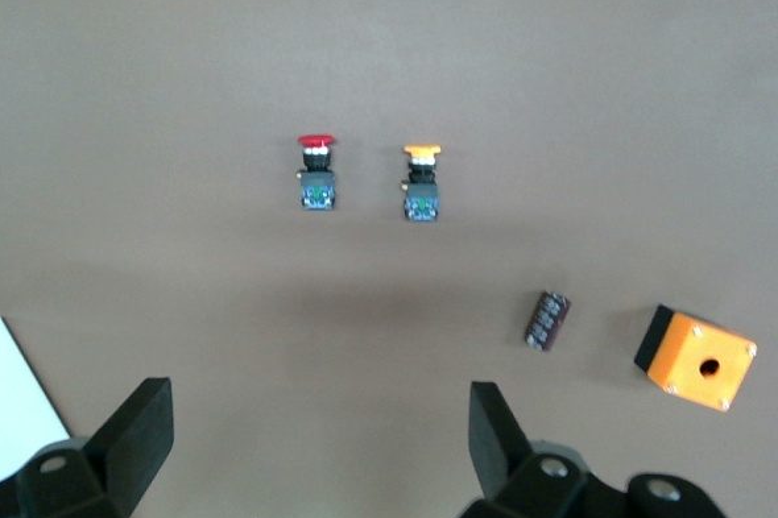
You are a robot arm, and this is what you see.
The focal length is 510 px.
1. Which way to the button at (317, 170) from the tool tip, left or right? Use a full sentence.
With respect to the fingers, the button at (317, 170) is located on the left.
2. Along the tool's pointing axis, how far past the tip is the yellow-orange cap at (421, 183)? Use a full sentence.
Moving straight along its axis, the tool tip reaches the level of the yellow-orange cap at (421, 183) after 38.2 cm.
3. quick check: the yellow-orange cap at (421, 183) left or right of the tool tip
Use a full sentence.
The yellow-orange cap at (421, 183) lies to the gripper's right.
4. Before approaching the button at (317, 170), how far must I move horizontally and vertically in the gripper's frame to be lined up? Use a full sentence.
In gripper coordinates, pointing the fingers straight at the button at (317, 170) calls for a shift of 3.0 cm left and 5.6 cm up.
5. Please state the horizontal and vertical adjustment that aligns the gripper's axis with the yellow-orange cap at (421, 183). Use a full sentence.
To line the gripper up with the yellow-orange cap at (421, 183) in its own frame, it should move 8.0 cm right and 4.2 cm up.
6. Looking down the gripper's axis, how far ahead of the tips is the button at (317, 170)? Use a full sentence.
In the pointing direction, the distance still to close between the jaws and the button at (317, 170) is 39.0 cm.
